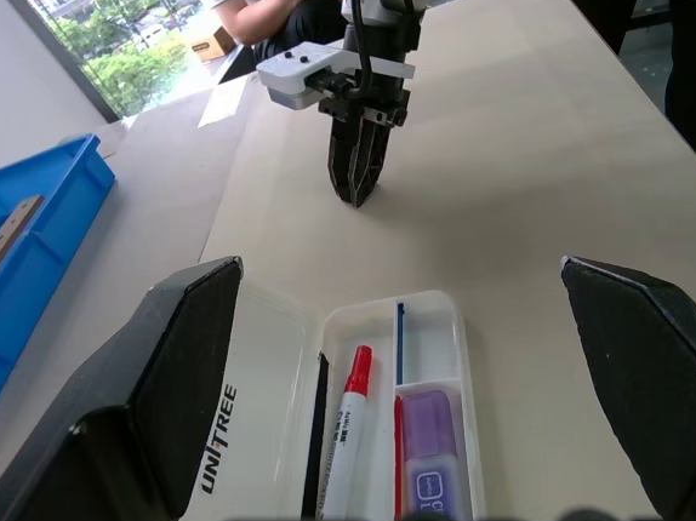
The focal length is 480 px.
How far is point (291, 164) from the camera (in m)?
0.487
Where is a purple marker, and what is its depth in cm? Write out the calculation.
Position in the image: (432, 469)
Endpoints: (405, 464), (456, 456)
Size in the image = sqrt((456 - 405)**2 + (464 - 456)**2) = 52 px
True size ~ 2.4 cm
Distance = focal length * true size / size in the image = 480 * 2.4 / 52 = 22.2 cm
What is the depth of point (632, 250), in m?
0.276
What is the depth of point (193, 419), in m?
0.075
